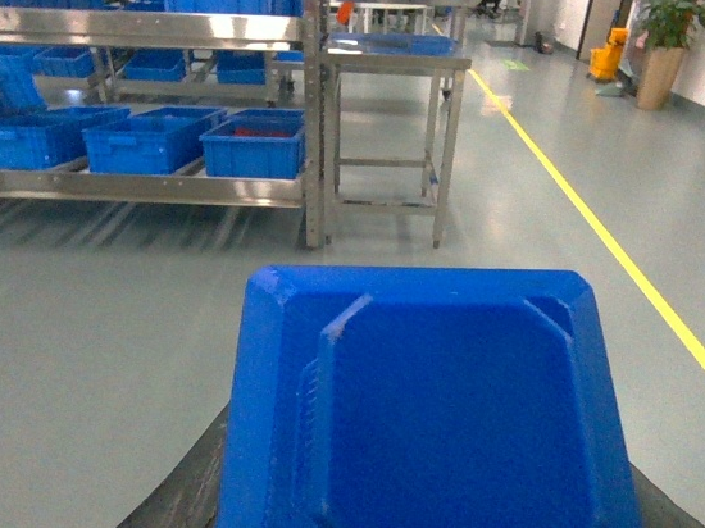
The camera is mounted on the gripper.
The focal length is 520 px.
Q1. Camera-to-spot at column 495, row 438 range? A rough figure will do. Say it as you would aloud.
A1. Six centimetres

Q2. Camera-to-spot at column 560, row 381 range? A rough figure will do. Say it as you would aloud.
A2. Six centimetres

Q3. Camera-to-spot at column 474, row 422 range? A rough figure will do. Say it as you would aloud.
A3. Six centimetres

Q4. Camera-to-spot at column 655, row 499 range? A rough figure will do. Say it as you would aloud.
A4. Seven centimetres

